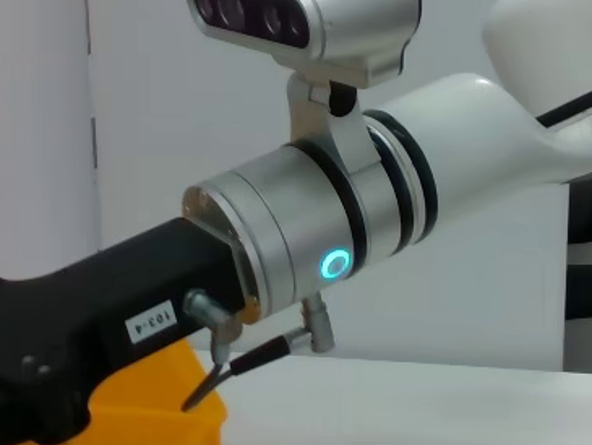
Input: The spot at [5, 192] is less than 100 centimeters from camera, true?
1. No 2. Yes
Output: 2
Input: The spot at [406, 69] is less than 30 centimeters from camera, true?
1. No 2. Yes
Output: 1
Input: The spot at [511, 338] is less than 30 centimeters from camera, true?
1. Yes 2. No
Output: 2
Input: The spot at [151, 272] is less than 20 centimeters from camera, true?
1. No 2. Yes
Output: 1
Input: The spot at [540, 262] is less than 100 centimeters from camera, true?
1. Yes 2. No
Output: 1
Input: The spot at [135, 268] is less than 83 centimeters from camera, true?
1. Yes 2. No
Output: 1
